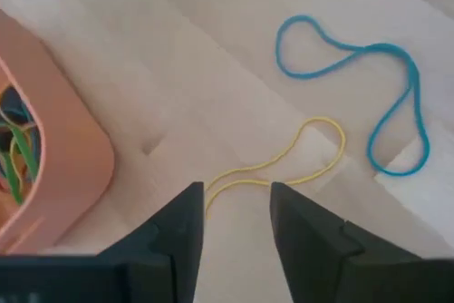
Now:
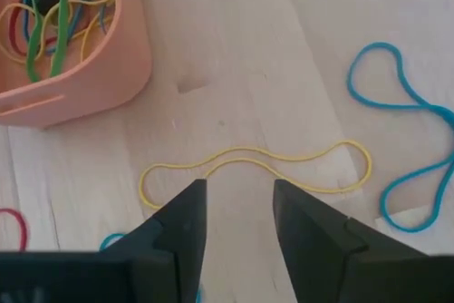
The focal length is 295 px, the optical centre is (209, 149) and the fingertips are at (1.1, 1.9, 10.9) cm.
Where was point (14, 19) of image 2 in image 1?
out of view
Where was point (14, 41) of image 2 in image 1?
out of view
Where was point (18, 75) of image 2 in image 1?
[13, 210]
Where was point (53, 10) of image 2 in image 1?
[13, 143]
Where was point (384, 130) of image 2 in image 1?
[336, 91]
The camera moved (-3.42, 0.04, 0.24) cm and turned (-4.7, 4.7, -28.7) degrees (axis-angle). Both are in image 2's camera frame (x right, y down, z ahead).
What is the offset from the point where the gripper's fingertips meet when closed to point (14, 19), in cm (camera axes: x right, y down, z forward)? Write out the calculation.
In image 1: out of view, so can't triangulate
Depth ≈ 23.5 cm
Right of the camera ≈ -15.7 cm
Down from the camera ≈ -10.5 cm
Offset = (right, down, depth) - fingertips = (-15.7, -10.5, 23.5) - (1.1, 1.9, 10.9) = (-16.8, -12.4, 12.6) cm
Between the fingers? no
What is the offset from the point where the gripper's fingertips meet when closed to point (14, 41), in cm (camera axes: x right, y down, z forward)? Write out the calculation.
In image 1: out of view, so can't triangulate
Depth ≈ 23.3 cm
Right of the camera ≈ -15.6 cm
Down from the camera ≈ -8.7 cm
Offset = (right, down, depth) - fingertips = (-15.6, -8.7, 23.3) - (1.1, 1.9, 10.9) = (-16.7, -10.6, 12.4) cm
Between the fingers? no
